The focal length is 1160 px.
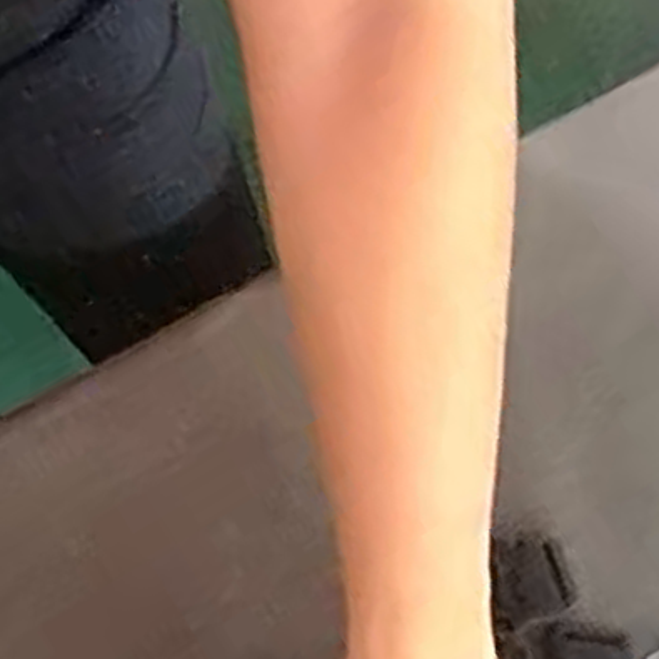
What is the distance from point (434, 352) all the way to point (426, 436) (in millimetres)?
25

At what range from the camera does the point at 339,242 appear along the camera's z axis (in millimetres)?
325

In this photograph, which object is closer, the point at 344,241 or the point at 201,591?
the point at 344,241

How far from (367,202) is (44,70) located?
10.95 inches

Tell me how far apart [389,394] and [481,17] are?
102 mm

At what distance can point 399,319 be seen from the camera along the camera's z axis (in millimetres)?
320

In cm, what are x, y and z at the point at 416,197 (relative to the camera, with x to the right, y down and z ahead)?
(2.3, -3.4, 30.8)

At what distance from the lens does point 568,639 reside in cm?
45.3

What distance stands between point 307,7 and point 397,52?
0.088 feet

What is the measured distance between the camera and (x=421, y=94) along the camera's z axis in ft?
0.978

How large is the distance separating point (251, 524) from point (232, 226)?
0.475 ft

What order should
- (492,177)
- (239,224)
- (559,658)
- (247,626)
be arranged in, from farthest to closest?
(239,224), (247,626), (559,658), (492,177)

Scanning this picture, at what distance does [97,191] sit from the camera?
1.849ft

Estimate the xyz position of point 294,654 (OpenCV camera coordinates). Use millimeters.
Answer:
(-16, 144, 502)

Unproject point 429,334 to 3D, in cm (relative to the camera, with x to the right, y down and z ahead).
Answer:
(2.8, 0.2, 32.0)

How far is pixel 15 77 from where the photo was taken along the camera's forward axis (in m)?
0.543

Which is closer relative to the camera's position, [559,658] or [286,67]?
[286,67]

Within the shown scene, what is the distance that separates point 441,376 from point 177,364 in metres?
0.248

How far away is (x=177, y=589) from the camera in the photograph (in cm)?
52.2

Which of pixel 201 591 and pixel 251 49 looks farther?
pixel 201 591

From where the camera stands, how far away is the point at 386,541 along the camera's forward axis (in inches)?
13.26

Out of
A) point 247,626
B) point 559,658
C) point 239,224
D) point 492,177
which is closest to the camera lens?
point 492,177

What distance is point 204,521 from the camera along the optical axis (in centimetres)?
53.1
